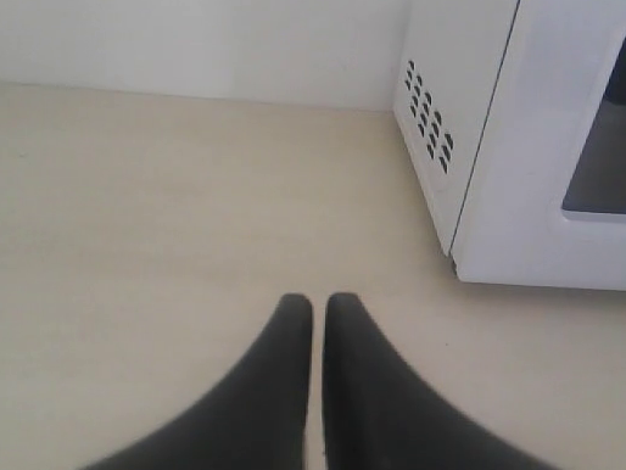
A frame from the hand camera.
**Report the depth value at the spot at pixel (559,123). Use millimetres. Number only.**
325

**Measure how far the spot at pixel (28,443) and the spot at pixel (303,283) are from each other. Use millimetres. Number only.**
176

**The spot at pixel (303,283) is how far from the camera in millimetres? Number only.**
393

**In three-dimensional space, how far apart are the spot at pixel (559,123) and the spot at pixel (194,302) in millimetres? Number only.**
235

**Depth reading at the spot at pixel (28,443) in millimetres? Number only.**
282

